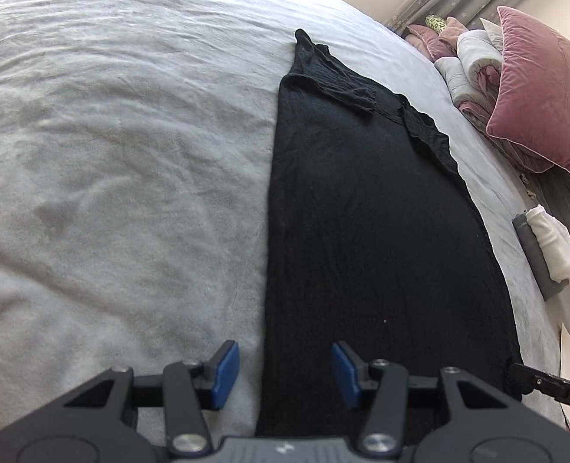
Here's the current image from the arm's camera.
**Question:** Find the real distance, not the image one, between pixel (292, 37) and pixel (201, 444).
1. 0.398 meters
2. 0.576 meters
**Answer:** 2

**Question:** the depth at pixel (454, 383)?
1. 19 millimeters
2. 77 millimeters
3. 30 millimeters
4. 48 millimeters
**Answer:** 2

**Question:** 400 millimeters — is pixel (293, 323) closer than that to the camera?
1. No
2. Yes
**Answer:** 2

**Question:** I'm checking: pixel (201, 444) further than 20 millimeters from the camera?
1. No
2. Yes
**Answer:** 2

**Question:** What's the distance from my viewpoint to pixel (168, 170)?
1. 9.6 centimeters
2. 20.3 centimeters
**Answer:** 2

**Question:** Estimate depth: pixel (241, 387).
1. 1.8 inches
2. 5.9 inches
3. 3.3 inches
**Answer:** 2

